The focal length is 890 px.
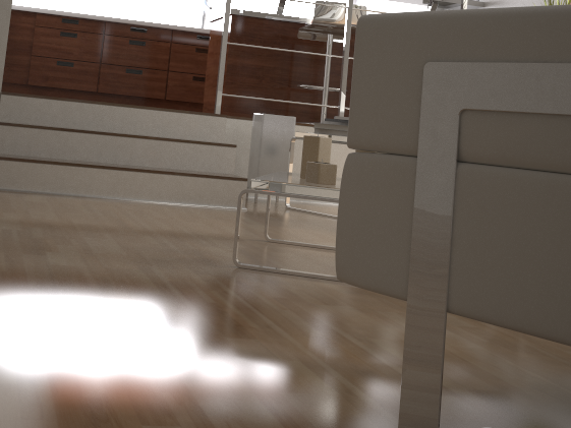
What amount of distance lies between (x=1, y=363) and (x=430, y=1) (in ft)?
19.1

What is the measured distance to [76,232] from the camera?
294 cm

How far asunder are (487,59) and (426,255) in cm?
27

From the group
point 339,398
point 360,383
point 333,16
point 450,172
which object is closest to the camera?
point 450,172

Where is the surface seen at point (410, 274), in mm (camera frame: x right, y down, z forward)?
(162, 76, 1232)

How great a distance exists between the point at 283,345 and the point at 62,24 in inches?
252

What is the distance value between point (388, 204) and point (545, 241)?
23 centimetres

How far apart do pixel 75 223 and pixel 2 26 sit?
1.95 m

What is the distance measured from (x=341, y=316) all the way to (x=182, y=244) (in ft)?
3.21

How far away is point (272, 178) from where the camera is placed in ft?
8.89

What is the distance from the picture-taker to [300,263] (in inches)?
111

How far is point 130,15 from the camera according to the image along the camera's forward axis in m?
8.36

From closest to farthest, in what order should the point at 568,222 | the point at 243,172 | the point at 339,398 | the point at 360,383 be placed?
the point at 568,222 < the point at 339,398 < the point at 360,383 < the point at 243,172

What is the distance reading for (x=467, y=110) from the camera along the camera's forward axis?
1.17 meters

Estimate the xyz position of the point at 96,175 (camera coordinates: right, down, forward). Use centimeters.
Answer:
(-88, -17, 415)

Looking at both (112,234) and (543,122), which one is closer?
(543,122)

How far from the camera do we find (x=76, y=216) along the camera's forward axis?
11.1 ft

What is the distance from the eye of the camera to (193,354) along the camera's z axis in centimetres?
160

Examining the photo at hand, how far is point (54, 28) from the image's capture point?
7542mm

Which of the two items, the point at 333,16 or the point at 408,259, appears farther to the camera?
the point at 333,16

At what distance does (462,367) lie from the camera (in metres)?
1.75

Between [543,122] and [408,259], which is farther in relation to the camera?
[408,259]

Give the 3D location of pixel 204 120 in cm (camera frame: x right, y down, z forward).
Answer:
(-43, -49, 479)
